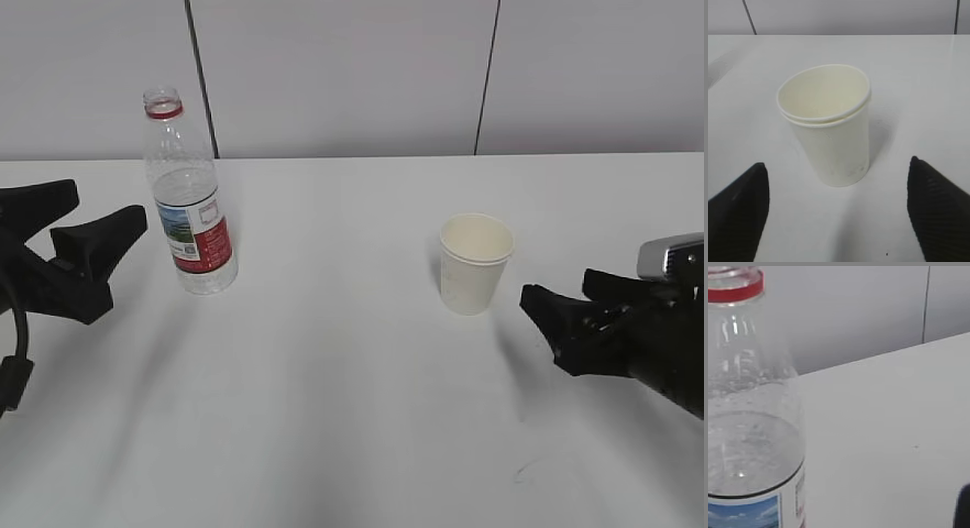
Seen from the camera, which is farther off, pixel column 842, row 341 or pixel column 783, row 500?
pixel column 842, row 341
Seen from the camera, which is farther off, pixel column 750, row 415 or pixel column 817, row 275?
pixel column 817, row 275
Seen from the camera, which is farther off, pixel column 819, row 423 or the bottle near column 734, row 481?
pixel column 819, row 423
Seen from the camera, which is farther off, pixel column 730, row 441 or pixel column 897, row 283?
pixel column 897, row 283
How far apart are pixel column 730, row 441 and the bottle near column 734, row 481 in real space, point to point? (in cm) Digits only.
1.7
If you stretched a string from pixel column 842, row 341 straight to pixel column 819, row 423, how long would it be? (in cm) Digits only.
14.9
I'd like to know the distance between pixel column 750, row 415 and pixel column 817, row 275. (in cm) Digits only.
36.2
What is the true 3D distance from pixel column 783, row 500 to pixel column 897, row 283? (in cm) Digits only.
44.1
